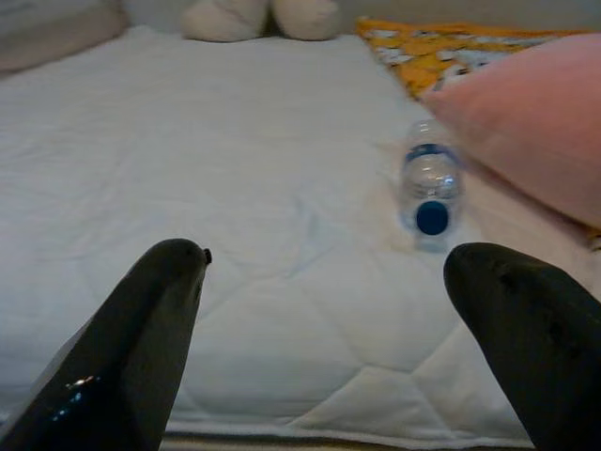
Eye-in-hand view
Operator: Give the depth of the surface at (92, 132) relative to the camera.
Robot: Estimated at 56.8 cm.
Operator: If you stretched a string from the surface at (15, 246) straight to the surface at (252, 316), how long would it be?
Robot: ~23.9 cm
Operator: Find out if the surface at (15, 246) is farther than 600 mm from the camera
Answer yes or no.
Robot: no
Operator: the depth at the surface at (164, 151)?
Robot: Around 52.2 cm.
